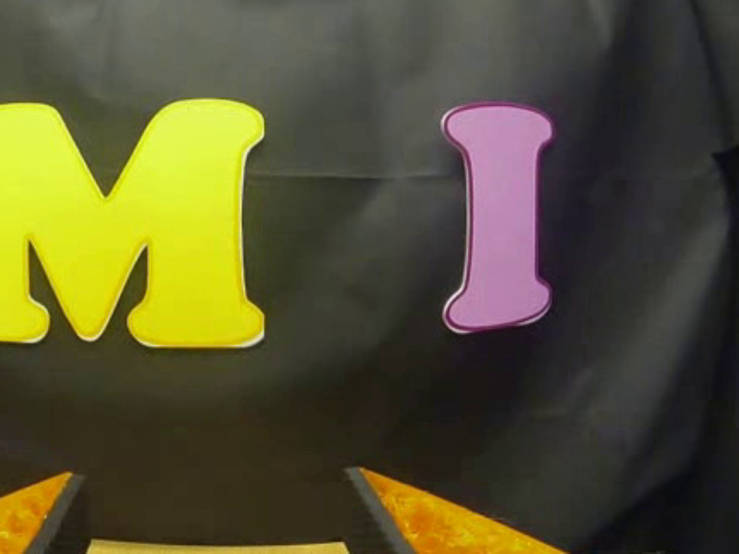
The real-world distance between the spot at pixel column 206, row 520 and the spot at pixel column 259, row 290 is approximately fifteen inches.
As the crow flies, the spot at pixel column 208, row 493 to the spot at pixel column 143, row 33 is twenty-six inches.
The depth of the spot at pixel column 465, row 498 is twenty-nine inches.
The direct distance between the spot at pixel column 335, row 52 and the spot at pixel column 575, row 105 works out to fourteen inches.
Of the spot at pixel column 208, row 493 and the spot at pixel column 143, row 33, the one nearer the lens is the spot at pixel column 143, row 33.
